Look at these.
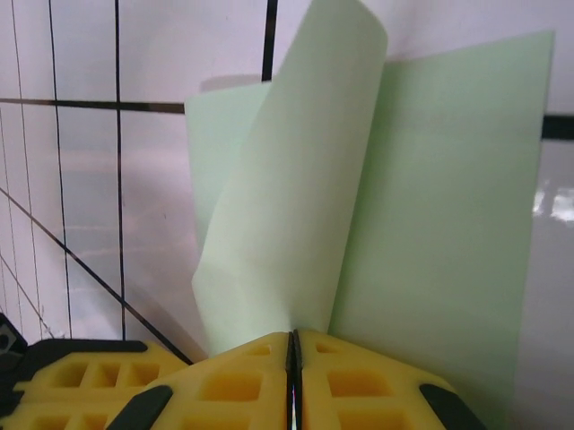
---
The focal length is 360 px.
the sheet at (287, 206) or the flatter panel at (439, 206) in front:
The flatter panel
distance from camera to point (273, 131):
9 centimetres
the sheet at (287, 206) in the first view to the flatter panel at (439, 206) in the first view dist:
4 centimetres
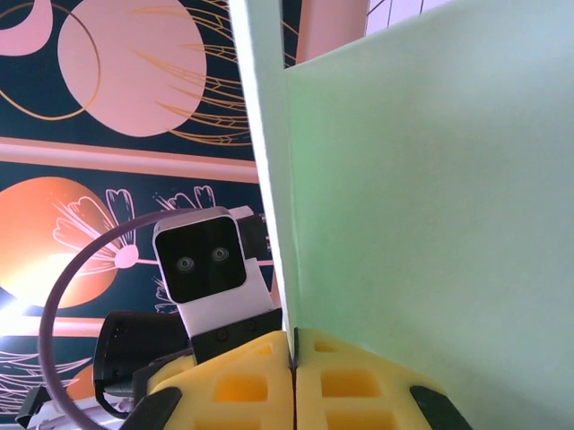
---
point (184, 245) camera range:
18 centimetres
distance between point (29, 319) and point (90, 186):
29 centimetres
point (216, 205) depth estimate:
70 centimetres
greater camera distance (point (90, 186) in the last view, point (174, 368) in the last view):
Point (90, 186) in the last view
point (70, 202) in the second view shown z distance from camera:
66 centimetres
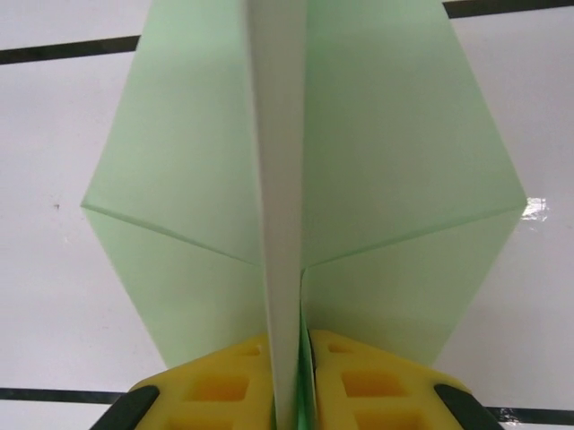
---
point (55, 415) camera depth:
11 centimetres
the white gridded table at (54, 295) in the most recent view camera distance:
10 centimetres
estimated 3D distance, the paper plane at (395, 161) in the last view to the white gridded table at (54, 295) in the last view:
10 centimetres
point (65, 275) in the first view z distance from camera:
26 centimetres
